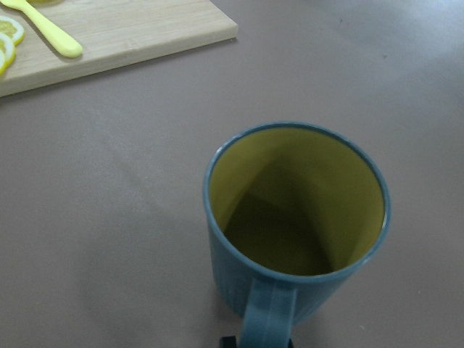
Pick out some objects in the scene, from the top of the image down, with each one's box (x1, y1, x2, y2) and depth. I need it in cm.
1. wooden cutting board: [0, 0, 238, 97], 35.9 cm
2. yellow plastic utensil: [0, 0, 83, 58], 32.3 cm
3. lemon slice: [0, 15, 25, 45], 32.6 cm
4. lemon slice: [0, 33, 15, 67], 30.1 cm
5. lemon slice: [0, 50, 7, 75], 28.8 cm

